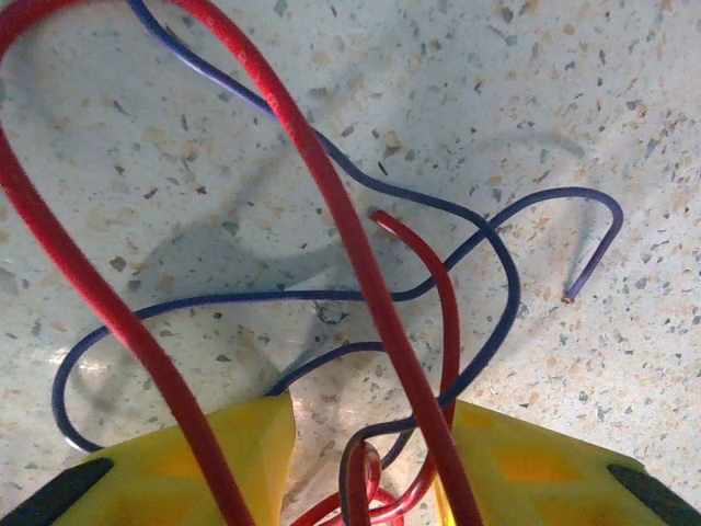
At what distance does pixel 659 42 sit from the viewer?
0.088 m

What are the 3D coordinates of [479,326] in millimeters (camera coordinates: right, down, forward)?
(30, 15, 100)

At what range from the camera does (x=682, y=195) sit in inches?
4.12

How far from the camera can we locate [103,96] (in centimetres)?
6.4

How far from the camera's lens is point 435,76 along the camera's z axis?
0.077 metres

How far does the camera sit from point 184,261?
0.076 meters

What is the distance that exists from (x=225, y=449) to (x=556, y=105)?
9.0 cm

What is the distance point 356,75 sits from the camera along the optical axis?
0.073 metres

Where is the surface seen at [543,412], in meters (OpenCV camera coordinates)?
(0.054, 0.042, 0.117)

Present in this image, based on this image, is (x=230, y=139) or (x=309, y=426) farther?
(x=309, y=426)

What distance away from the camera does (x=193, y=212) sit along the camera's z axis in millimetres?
73

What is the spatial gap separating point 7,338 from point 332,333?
0.057 m

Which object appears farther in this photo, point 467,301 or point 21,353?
point 467,301

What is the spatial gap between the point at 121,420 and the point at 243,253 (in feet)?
0.135

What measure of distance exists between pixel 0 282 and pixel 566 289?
11.6 centimetres

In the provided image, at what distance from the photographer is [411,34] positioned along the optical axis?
0.241ft

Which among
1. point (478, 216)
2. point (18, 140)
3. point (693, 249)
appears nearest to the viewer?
point (18, 140)
